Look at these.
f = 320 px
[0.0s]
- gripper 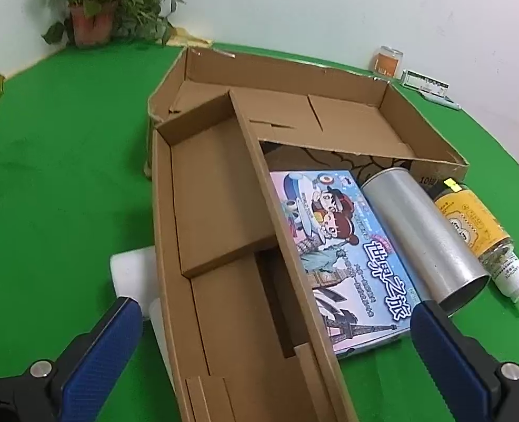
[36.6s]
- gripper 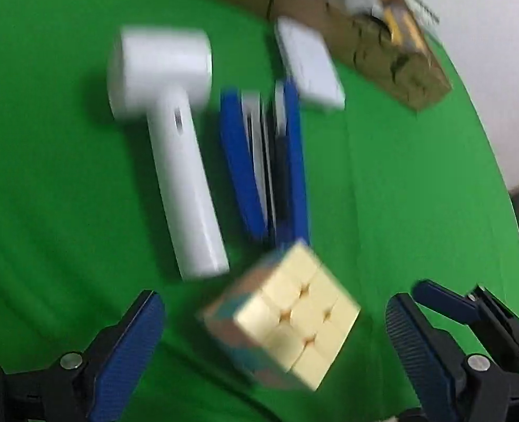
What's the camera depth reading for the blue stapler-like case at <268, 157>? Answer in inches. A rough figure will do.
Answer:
8
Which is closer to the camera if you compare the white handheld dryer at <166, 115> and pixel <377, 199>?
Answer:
white handheld dryer at <166, 115>
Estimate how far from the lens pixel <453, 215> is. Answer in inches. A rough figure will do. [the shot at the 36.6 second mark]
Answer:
15
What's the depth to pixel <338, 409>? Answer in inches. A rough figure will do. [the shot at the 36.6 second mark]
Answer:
7
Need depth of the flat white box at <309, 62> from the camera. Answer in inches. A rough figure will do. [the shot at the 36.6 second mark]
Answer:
11
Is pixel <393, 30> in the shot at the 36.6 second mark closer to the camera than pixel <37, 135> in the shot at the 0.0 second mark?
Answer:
yes
